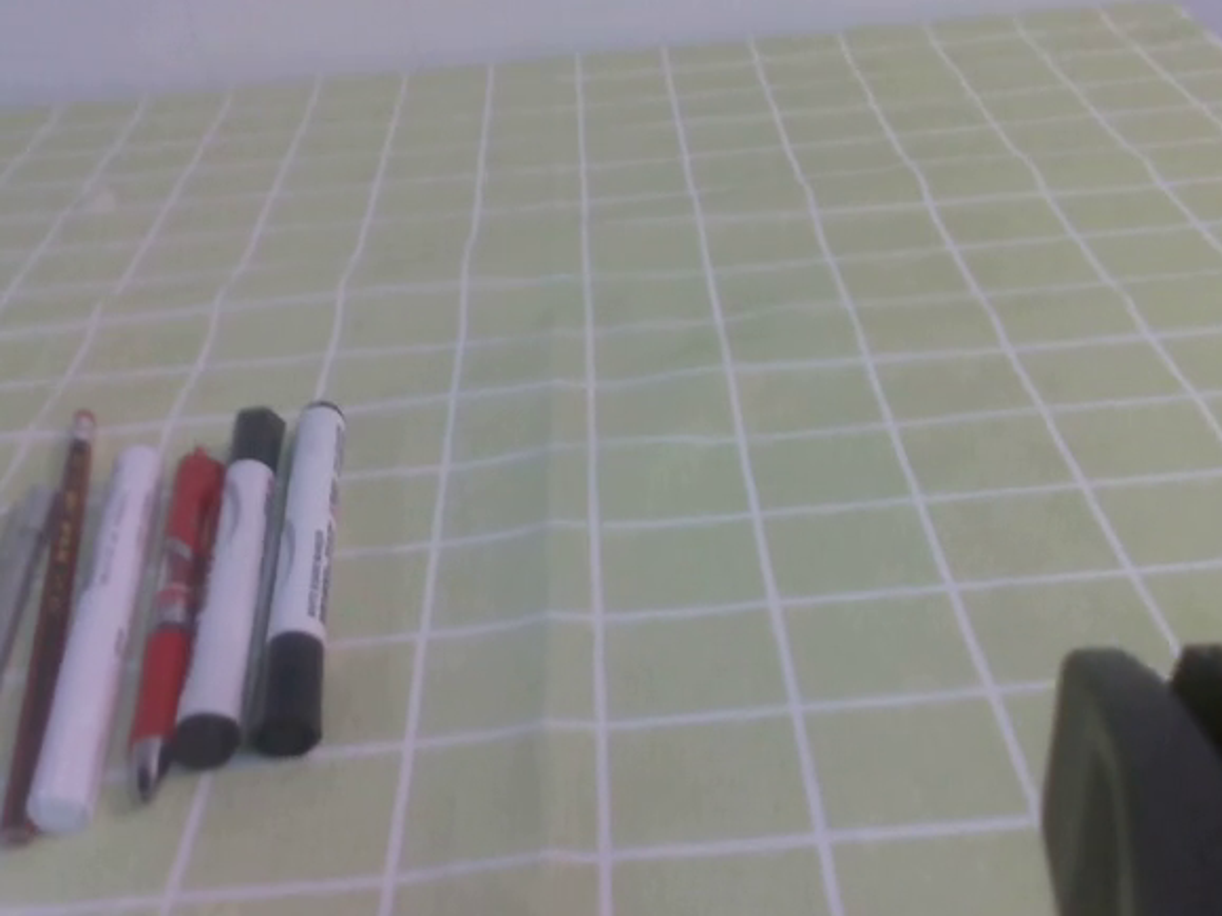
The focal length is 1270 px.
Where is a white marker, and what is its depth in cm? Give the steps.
Position in the image: (68, 777)
Edges: (70, 633), (126, 646)
Apparent size = √((126 − 70)² + (646 − 633)²) = 57 px
Physical size ≈ 1.4 cm
Depth = focal length × physical size ÷ apparent size = 1270 × 1.4 ÷ 57 = 31.2 cm
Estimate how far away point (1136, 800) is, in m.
0.087
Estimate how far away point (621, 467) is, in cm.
39.7
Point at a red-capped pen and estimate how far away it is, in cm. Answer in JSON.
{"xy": [191, 524], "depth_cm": 37.4}
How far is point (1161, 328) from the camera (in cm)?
44.0
